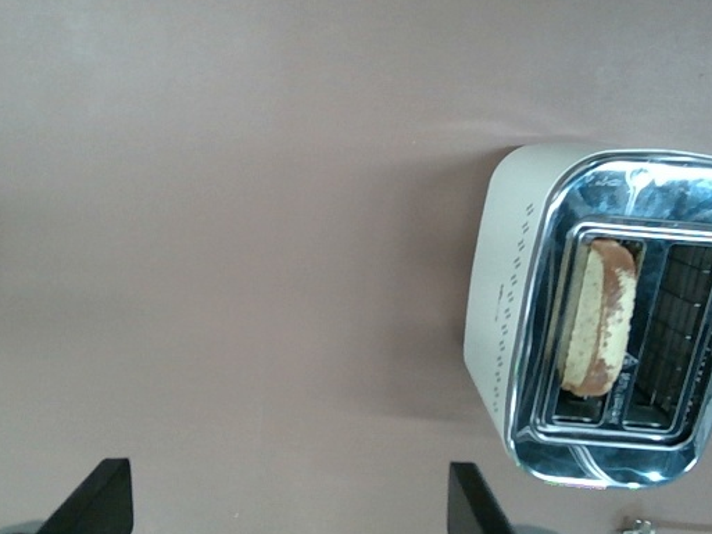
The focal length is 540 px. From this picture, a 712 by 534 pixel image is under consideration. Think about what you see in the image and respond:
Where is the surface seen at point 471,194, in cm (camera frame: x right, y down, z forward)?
(11.2, -7.0, 53.3)

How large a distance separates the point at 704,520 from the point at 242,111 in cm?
69.0

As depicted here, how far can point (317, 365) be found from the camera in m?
0.574

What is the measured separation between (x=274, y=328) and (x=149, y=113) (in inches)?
9.68

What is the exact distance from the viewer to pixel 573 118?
1.696 ft

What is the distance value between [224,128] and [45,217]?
0.678 ft

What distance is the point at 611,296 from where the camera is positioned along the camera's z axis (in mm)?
333

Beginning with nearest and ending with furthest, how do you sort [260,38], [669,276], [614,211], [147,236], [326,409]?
1. [614,211]
2. [669,276]
3. [260,38]
4. [147,236]
5. [326,409]

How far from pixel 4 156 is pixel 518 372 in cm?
51.5

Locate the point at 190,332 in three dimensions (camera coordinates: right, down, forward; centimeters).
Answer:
(-17.6, 6.9, 56.2)

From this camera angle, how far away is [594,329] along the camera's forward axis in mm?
345

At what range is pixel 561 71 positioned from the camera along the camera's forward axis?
1.661 ft

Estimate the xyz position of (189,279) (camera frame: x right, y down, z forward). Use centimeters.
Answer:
(-17.2, 1.3, 54.8)

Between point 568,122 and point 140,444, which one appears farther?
point 140,444

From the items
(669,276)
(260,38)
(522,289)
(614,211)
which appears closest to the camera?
(614,211)

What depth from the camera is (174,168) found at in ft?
1.705

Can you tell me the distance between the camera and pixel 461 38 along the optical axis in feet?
1.631

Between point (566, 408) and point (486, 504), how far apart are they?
0.316 m

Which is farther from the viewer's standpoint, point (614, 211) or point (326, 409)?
point (326, 409)

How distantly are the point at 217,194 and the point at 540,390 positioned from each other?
343 mm

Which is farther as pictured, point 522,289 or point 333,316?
point 333,316

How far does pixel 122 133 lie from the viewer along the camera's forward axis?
51.1 centimetres

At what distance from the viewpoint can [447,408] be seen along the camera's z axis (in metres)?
0.590
